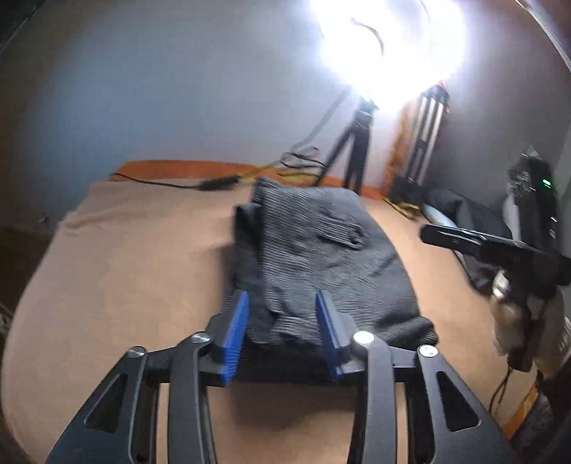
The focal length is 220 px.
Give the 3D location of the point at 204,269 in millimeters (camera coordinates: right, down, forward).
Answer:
(-95, 43, 247)

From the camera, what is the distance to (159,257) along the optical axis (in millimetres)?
244

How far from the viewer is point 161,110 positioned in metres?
0.363

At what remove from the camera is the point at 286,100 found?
1.267 feet

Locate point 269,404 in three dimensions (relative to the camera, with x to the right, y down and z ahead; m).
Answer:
(-0.014, 0.150, 0.150)

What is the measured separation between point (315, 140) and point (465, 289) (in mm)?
431

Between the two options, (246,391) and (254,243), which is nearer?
(246,391)

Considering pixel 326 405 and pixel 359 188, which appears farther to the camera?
pixel 359 188

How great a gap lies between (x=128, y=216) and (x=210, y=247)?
15.3cm

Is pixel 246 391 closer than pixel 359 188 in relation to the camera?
Yes

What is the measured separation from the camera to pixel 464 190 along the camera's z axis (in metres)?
0.541

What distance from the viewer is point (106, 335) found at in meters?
0.152

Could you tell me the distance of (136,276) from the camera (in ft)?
0.703

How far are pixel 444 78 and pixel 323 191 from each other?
0.452m

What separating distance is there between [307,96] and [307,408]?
0.485 metres

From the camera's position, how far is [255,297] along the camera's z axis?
189 mm

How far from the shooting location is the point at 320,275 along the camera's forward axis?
0.244 metres
